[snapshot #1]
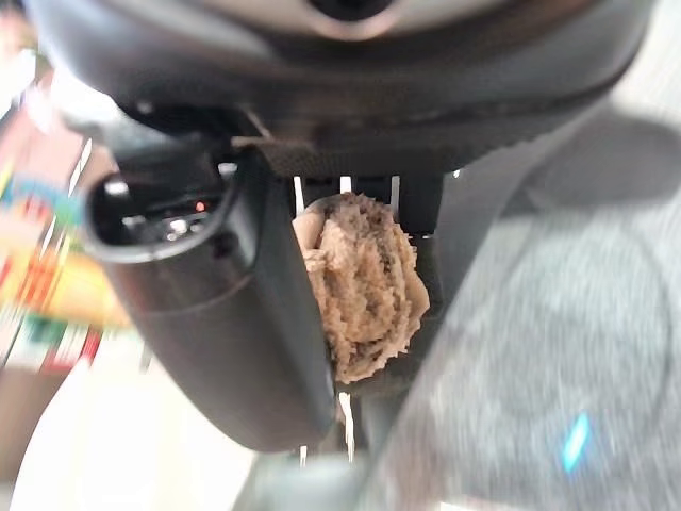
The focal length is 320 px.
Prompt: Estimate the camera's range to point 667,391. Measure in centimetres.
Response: 10.0 cm

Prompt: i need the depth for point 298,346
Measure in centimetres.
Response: 7.3 cm

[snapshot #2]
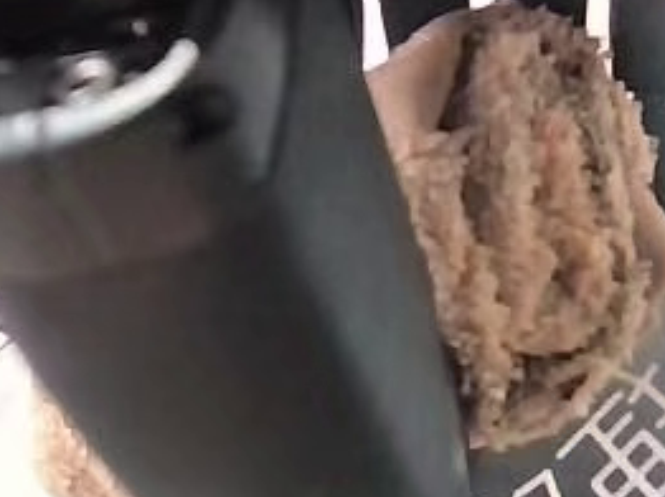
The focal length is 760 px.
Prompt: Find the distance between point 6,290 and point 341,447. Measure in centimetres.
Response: 3.2 cm

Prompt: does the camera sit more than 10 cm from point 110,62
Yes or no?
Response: No

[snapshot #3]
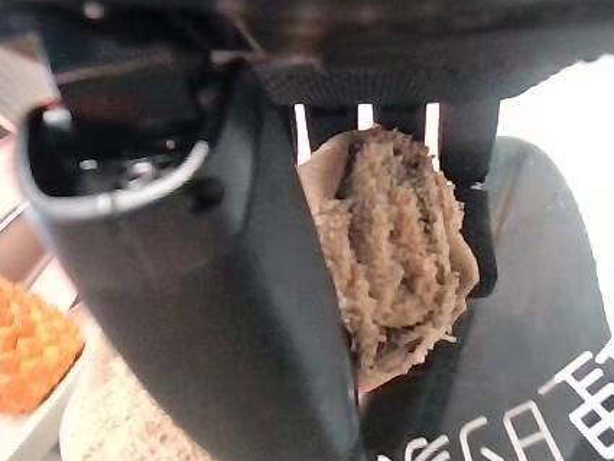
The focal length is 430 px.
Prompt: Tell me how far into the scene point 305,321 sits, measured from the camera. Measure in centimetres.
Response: 7.6 cm

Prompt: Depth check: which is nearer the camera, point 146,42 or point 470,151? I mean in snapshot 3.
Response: Point 146,42

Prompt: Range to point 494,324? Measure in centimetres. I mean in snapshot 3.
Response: 13.5 cm

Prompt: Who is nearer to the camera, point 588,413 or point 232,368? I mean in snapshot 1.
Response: Point 232,368

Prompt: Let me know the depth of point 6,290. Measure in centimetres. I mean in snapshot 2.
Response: 6.6 cm

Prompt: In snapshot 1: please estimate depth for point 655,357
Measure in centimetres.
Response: 10.5 cm

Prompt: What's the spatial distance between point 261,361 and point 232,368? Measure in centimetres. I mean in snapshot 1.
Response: 0.6 cm

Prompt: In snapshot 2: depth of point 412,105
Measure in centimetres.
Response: 9.6 cm

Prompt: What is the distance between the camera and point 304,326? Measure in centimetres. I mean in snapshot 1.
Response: 7.4 cm

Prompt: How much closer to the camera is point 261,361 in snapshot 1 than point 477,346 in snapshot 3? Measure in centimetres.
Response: 6.4 cm

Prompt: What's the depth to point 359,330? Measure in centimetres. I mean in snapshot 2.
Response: 7.2 cm

